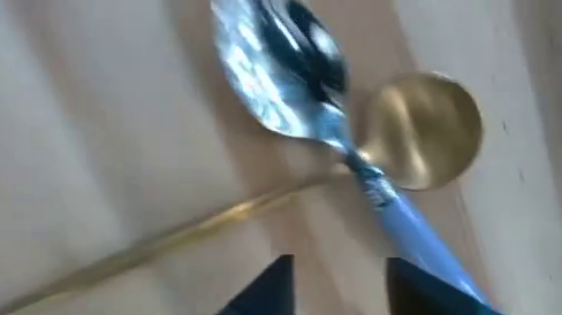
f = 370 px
**Question:** If every pixel's y were replaced by height minus y, which side would the gold spoon at <423, 127> land on, right or left?
**Answer:** right

**Question:** If this image were mirrored top-to-bottom, would the lavender-handled spoon at <283, 58> then be to the right or left of the gold spoon at <423, 127>?
**Answer:** left

